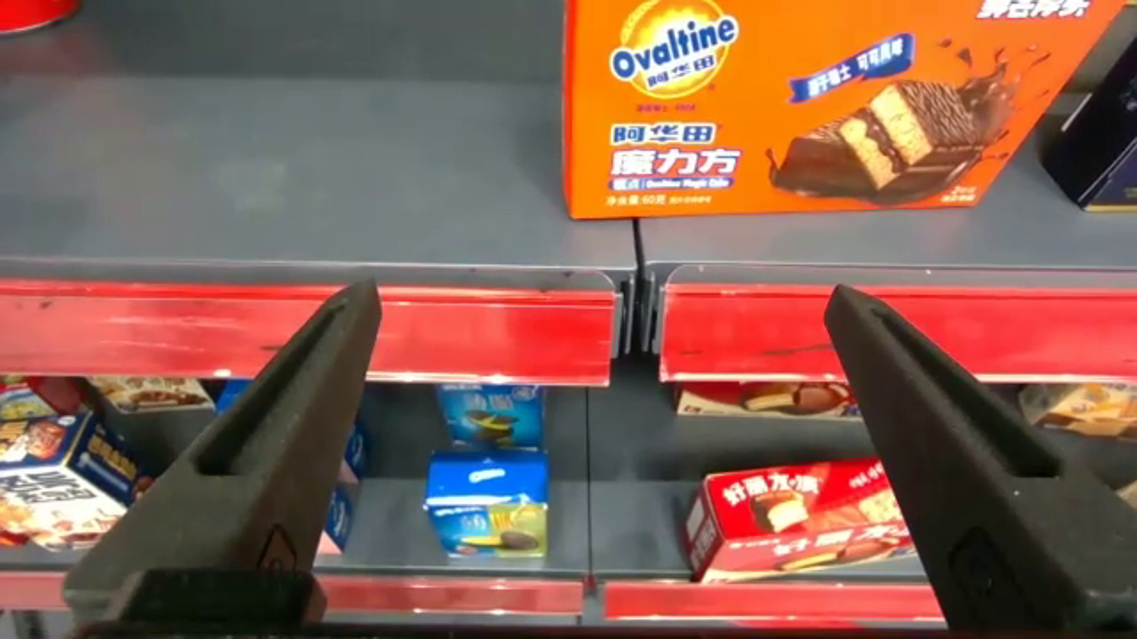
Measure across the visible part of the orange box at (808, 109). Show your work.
Real span ≈ 17.6 cm
Endpoints: (565, 109), (1045, 109)
Apparent span = 1045 − 565 = 480 px
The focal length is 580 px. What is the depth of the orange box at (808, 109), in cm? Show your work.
Depth = focal length × real span / apparent span = 580 × 17.6 / 480 = 21.3 cm
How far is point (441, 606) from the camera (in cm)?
54.2
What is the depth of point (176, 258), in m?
0.228
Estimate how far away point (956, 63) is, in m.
0.195
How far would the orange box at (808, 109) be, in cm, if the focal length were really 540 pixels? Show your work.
Depth = focal length × real span / apparent span = 540 × 17.6 / 480 = 19.8 cm
